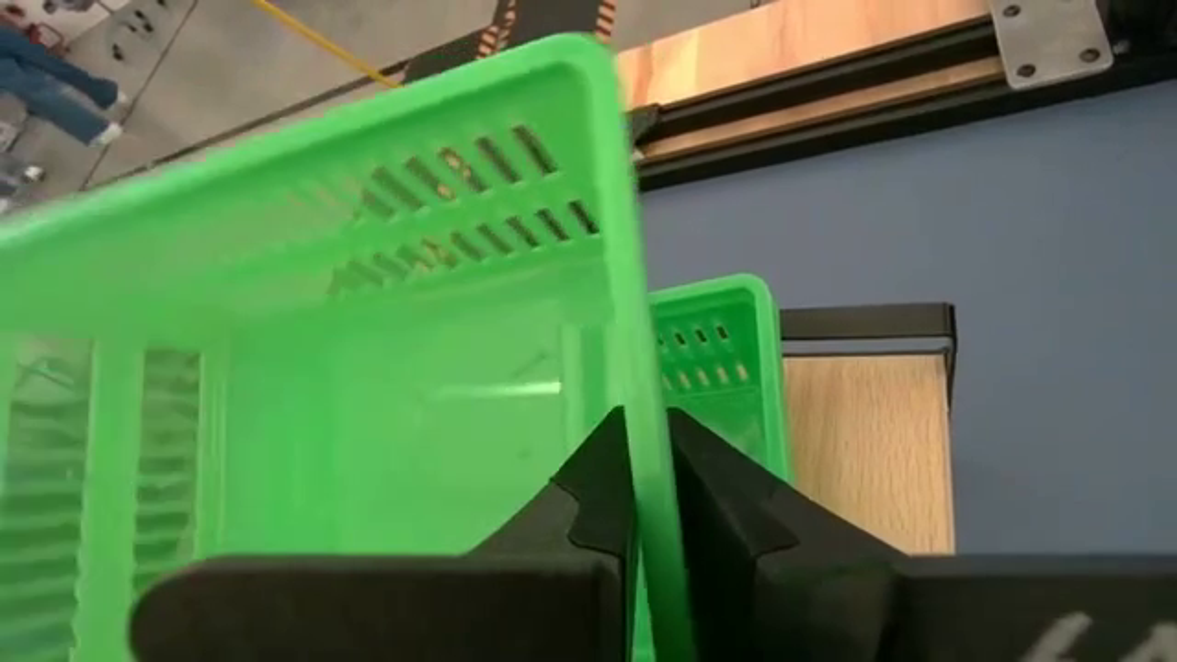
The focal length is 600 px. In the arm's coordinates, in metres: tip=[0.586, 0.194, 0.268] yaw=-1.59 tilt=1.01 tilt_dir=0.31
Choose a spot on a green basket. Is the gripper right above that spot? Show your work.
Green basket: at (337, 311)
Going straight down, the gripper lands at: (851, 620)
Error right in the picture ~ -0.113 m
Error up in the picture ~ 0.073 m
Picture right, in the arm's axes = (cos(yaw), sin(yaw)) = (cos(-1.59), sin(-1.59)) = (-0.019, -1.000)
Picture up, in the arm's axes = (-sin(yaw), cos(yaw)) = (1.000, -0.019)
Move = error right * picture right + error up * picture up = -0.113 * (-0.019, -1.000) + 0.073 * (1.000, -0.019) = (0.075, 0.112) m
New position = tip + move = (0.586, 0.194) + (0.075, 0.112) = (0.661, 0.306) m
Distance to move = sqrt(0.075**2 + 0.112**2) = 0.135 m
Lined up (within 0.02 m)? 0.135 >= 0.02, so no
